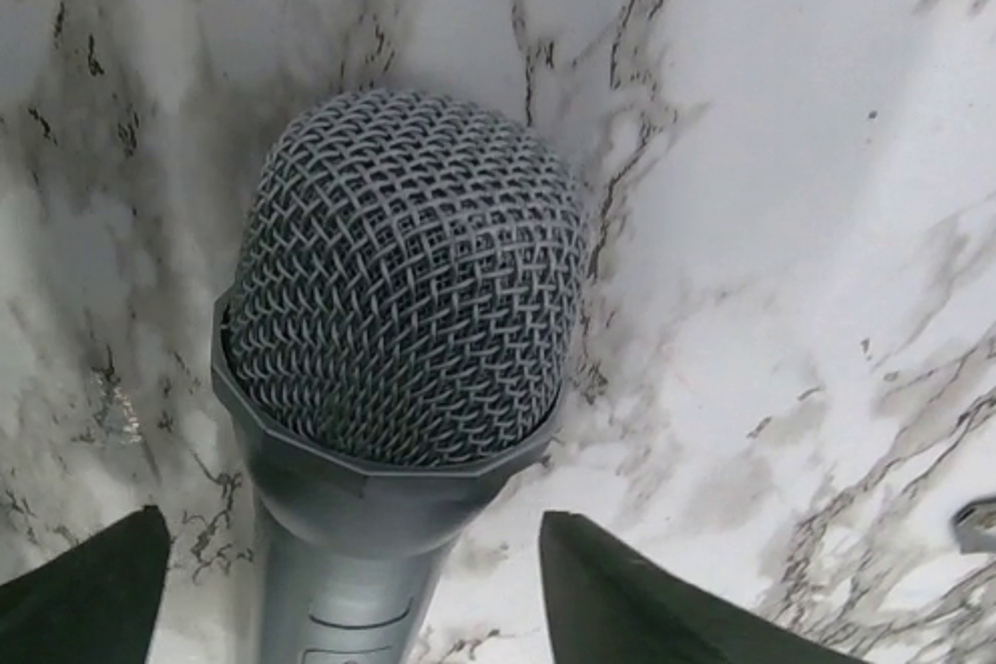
Question: How far the fingers are from the grey microphone at (394, 321)?
Answer: 3in

